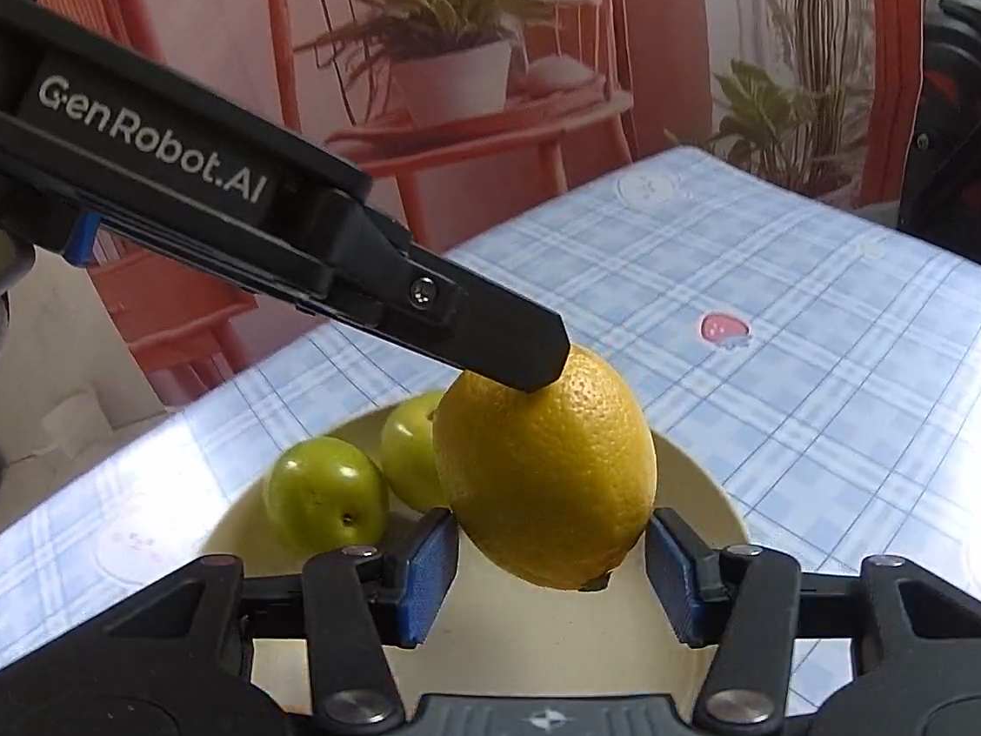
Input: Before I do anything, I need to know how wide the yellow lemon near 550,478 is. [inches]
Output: 1.7
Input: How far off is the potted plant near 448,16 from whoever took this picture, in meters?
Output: 0.654
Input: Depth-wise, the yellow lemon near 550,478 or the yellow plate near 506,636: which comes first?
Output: yellow lemon
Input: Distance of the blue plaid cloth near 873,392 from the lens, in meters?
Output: 0.256
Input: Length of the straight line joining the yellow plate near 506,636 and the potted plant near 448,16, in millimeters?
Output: 667
